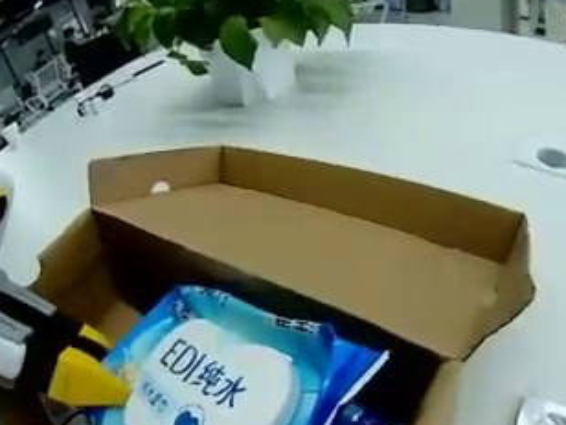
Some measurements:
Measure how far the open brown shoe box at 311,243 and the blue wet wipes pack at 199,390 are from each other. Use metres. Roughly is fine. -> 0.12m.
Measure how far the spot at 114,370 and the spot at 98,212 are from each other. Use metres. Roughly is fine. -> 0.14m.
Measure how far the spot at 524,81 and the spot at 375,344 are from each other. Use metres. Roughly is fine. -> 0.57m.
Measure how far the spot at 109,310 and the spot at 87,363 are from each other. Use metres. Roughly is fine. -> 0.15m.
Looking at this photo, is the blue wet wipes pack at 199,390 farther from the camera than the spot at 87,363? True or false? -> False.
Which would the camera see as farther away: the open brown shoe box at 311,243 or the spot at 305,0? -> The spot at 305,0.
